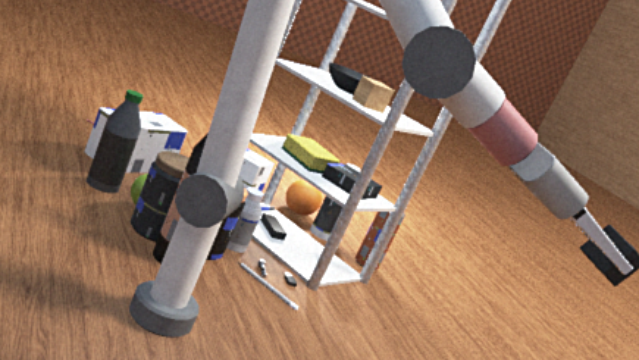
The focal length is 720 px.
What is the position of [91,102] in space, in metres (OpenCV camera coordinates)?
(-0.550, -0.188, 1.706)

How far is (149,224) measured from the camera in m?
1.145

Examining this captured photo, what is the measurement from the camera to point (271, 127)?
2243 millimetres

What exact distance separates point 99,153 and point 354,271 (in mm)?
531

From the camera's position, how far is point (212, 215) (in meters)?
0.870

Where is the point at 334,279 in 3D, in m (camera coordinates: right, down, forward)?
(0.026, 0.183, 1.315)

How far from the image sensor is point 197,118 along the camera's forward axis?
1.975 m

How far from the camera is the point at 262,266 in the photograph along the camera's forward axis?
1.227 meters

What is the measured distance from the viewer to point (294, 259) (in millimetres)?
1325

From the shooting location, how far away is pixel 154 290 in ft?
3.031

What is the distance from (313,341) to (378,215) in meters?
0.416

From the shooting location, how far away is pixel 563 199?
0.718 meters

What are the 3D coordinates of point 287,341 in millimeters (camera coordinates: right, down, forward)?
(-48, 237, 1046)

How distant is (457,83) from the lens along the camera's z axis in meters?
0.683
